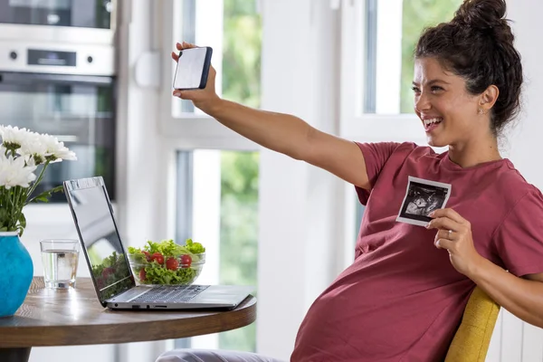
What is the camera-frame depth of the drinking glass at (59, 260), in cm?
285.2
